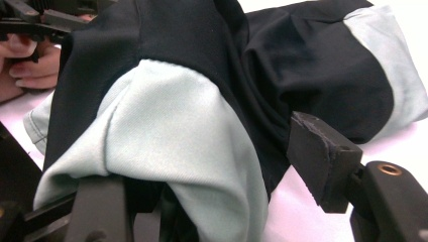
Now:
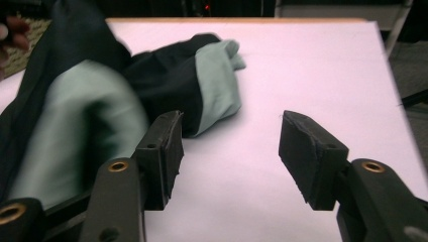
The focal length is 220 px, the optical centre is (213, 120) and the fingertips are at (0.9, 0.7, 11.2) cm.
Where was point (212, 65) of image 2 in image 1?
[384, 40]
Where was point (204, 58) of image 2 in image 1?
[367, 29]
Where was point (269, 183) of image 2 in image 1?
out of view
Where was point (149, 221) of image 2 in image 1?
out of view
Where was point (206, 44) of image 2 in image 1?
[358, 9]
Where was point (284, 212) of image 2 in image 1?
out of view
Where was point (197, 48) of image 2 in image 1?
[346, 13]
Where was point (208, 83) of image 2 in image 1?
[390, 69]
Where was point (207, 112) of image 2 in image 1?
[395, 116]
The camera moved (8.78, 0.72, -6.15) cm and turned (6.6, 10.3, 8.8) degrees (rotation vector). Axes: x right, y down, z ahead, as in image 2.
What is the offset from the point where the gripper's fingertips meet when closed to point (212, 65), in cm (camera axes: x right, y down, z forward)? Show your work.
Match in image 1: (384, 40)
Lens distortion: small
Corrected for the turn = (384, 40) rotated by (-6.6, -10.3, -8.8) degrees = (313, 56)
Shift in x = 313 − 212 = 101 px
Pixels from centre = 313 − 213 = 100 px
Depth = (focal length × move right − pixels from centre × move ahead) / shift = (220 × 8.78 − 100 × (-6.15)) / 101 = (1931.6 − (-615)) / 101 = 2546.6 / 101 = 25.2 cm
Right of the camera = (x − centre x) × depth / focal length = (212 − 213) × 25.2 / 220 = -0.1 cm
Down from the camera = (y − centre y) × depth / focal length = (65 − 120) × 25.2 / 220 = -6.3 cm
From the fingertips = (right, down, depth) − fingertips = (-0.1, -6.3, 25.2) − (0.9, 0.7, 11.2) = (-1.0, -7.0, 14.0) cm
Between the fingers? no
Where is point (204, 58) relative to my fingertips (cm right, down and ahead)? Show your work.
Match in image 1: (367, 29)
Lens distortion: small
Corrected for the turn = (367, 29) rotated by (-6.6, -10.3, -8.8) degrees = (298, 48)
Shift in x = 298 − 204 = 94 px
Pixels from centre = 298 − 213 = 85 px
Depth = (focal length × move right − pixels from centre × move ahead) / shift = (220 × 8.78 − 85 × (-6.15)) / 94 = (1931.6 − (-522.75)) / 94 = 2454.35 / 94 = 26.1 cm
Right of the camera = (x − centre x) × depth / focal length = (204 − 213) × 26.1 / 220 = -1.1 cm
Down from the camera = (y − centre y) × depth / focal length = (58 − 120) × 26.1 / 220 = -7.4 cm
From the fingertips = (right, down, depth) − fingertips = (-1.1, -7.4, 26.1) − (0.9, 0.7, 11.2) = (-2.0, -8.1, 14.9) cm
Between the fingers? no
